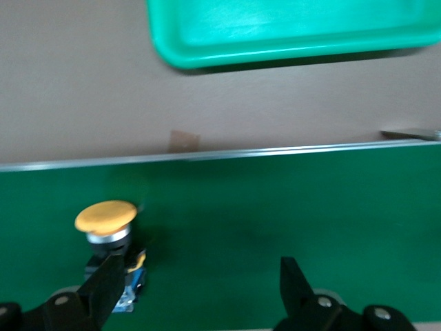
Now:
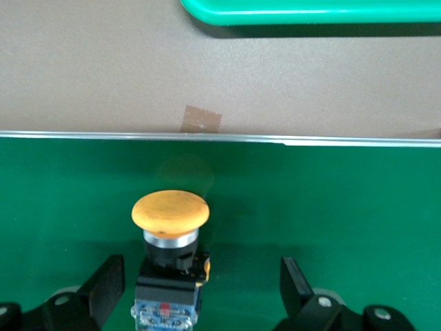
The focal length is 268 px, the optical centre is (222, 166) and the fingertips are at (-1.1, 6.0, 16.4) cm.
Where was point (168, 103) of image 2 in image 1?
[156, 129]
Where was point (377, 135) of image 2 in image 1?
[329, 142]
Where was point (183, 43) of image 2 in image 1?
[164, 82]
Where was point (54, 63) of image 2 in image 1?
[63, 106]
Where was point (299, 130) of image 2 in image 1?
[263, 143]
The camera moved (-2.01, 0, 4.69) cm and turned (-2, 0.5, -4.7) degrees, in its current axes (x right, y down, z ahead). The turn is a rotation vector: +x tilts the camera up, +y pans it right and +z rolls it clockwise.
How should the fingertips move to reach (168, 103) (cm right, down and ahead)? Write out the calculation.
In image 1: (156, 129)
Lens distortion: small
With the camera's turn undone = (156, 129) rotated by (2, -0.5, 4.7) degrees = (157, 114)
Shift in x = 157 − 168 = -11 px
Pixels from centre = 157 − 222 = -65 px
Depth = (focal length × move right − pixels from centre × move ahead) / shift = (268 × (-2.01) − (-65) × 4.69) / (-11) = (-538.68 − (-304.85)) / (-11) = -233.83 / (-11) = 21.3 cm
Right of the camera = (x − centre x) × depth / focal length = (168 − 222) × 21.3 / 268 = -4.3 cm
Down from the camera = (y − centre y) × depth / focal length = (103 − 166) × 21.3 / 268 = -5.0 cm
From the fingertips = (right, down, depth) − fingertips = (-4.3, -5.0, 21.3) − (-1.1, 6.0, 16.4) = (-3.2, -11.0, 4.9) cm
Would closing now pinch that exact spot? no
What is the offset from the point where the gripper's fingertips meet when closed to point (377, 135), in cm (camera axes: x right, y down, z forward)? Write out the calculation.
In image 1: (329, 142)
Lens distortion: small
With the camera's turn undone = (329, 142) rotated by (2, -0.5, 4.7) degrees = (329, 141)
Shift in x = 329 − 377 = -48 px
Pixels from centre = 329 − 222 = 107 px
Depth = (focal length × move right − pixels from centre × move ahead) / shift = (268 × (-2.01) − 107 × 4.69) / (-48) = (-538.68 − 501.83) / (-48) = -1040.51 / (-48) = 21.7 cm
Right of the camera = (x − centre x) × depth / focal length = (377 − 222) × 21.7 / 268 = 12.6 cm
Down from the camera = (y − centre y) × depth / focal length = (135 − 166) × 21.7 / 268 = -2.5 cm
From the fingertips = (right, down, depth) − fingertips = (12.6, -2.5, 21.7) − (-1.1, 6.0, 16.4) = (13.7, -8.5, 5.3) cm
Would closing now pinch that exact spot? no
